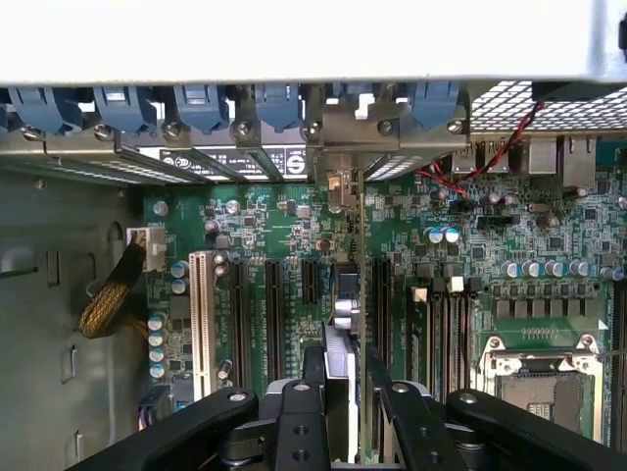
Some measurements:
(1) Relative to the camera, is the spot at (196,72) nearer than the green motherboard at (550,225)? Reply YES or NO.
Solution: YES.
(2) The spot at (413,452) vs the spot at (334,149), which is nearer the lens?
Solution: The spot at (413,452).
(3) In this picture, how far from the camera is the spot at (285,126)? Give it in metres. No need to be exact.
Solution: 0.10 m.
(4) which one is more distant the spot at (251,73) or the spot at (553,272)
Solution: The spot at (553,272).
(5) Report the point-to-point distance between the spot at (251,73) and the spot at (285,126). Give it in metres. No need to be exact.
Solution: 0.04 m.
